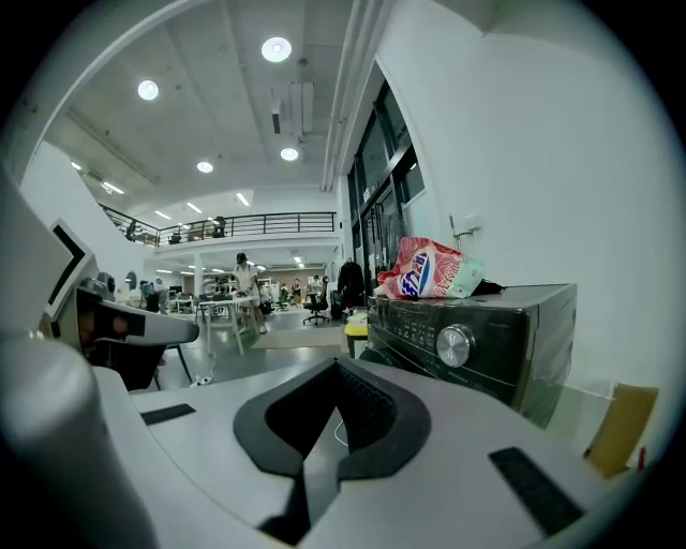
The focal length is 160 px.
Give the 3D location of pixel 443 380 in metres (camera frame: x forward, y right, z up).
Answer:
(0.228, 0.184, -0.176)

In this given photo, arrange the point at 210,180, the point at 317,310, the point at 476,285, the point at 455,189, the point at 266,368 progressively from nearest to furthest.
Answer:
1. the point at 476,285
2. the point at 455,189
3. the point at 266,368
4. the point at 317,310
5. the point at 210,180

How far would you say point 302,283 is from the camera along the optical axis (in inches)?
260.79

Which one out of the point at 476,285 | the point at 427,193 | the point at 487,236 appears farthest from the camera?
the point at 427,193

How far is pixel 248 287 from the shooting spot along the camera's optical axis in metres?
2.874

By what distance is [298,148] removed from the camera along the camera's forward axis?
13.519 ft

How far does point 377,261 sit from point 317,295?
2049 mm

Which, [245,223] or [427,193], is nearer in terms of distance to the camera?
[427,193]

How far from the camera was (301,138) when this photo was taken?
379.8 cm

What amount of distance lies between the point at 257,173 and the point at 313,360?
627.5 cm

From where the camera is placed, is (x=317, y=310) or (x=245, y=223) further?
(x=245, y=223)

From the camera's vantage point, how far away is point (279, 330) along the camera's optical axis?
323.2 centimetres

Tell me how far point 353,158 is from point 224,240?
5.053 m

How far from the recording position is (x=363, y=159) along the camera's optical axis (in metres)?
3.786

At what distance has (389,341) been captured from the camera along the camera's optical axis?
43.8 cm

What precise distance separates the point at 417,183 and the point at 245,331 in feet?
13.197

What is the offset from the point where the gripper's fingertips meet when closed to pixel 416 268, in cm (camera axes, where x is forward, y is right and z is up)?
(28.9, 21.0, 8.2)

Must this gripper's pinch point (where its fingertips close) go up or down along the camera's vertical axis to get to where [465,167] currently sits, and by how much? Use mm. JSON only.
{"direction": "up", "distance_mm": 797}

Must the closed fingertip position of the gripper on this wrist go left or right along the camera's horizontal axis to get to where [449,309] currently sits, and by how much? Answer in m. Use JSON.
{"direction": "right", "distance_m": 0.190}

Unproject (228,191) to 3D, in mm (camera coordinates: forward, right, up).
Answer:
(4993, -4123, 3337)

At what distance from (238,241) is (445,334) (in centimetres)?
631.7

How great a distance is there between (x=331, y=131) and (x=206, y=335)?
556.9cm

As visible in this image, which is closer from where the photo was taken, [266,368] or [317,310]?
[266,368]

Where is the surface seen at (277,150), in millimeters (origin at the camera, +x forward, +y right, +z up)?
(4204, -1955, 4137)

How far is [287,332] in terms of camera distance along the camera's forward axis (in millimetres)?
3063

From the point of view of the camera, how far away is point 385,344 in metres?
0.471

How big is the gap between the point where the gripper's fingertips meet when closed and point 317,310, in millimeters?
3950
